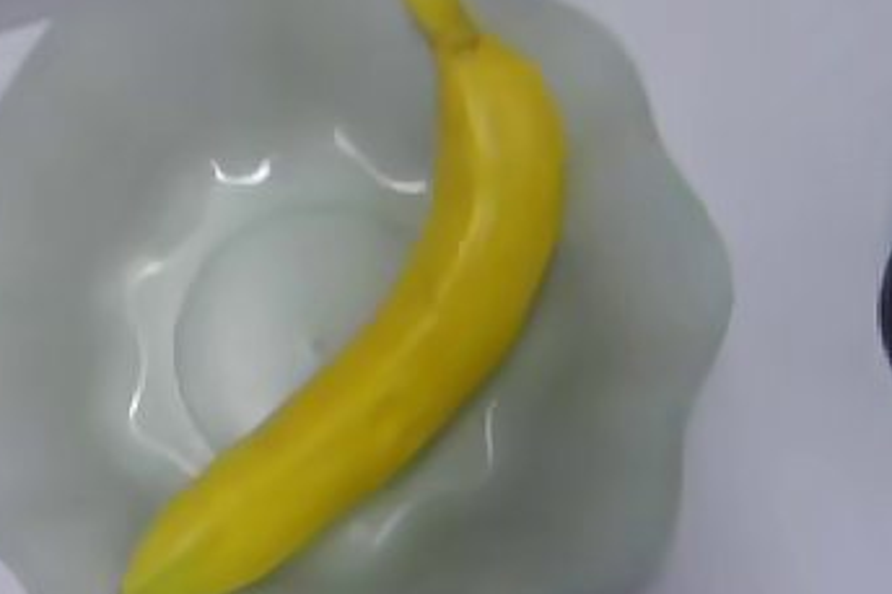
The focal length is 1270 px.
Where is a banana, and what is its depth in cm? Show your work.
Location: (444, 325)
Opposite edges: (265, 574), (511, 51)
Size in pixels = sqrt((511 - 265)^2 + (574 - 51)^2) = 578 px
True size ≈ 15.2 cm
Depth = focal length * true size / size in pixels = 1270 * 15.2 / 578 = 33.4 cm
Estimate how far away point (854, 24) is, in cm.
37.8
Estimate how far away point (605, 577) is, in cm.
32.0
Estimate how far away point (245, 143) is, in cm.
38.2
